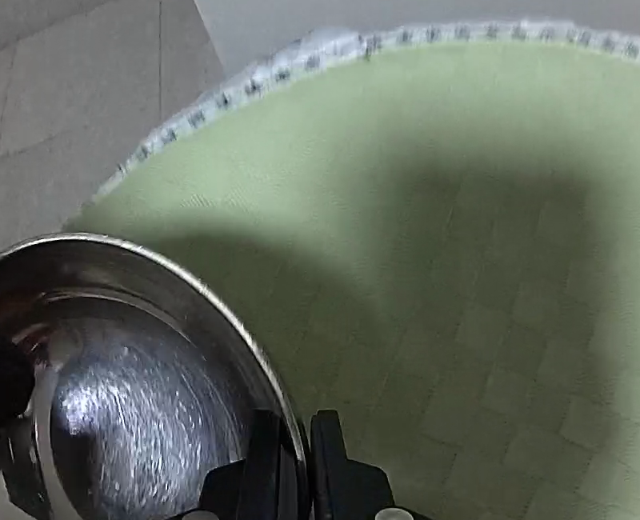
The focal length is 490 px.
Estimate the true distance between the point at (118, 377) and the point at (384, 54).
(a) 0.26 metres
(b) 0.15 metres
b
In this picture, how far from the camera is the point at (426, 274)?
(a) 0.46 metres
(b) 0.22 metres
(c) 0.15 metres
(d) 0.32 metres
c
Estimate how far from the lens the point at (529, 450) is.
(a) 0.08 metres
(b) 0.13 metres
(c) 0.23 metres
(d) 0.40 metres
b
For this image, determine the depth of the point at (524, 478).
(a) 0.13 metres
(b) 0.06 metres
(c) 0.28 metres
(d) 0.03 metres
a
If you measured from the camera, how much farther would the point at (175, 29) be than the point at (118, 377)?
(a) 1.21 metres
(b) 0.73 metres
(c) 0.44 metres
a
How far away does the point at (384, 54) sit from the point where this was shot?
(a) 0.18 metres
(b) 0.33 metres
a
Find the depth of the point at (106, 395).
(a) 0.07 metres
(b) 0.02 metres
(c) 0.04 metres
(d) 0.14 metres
d
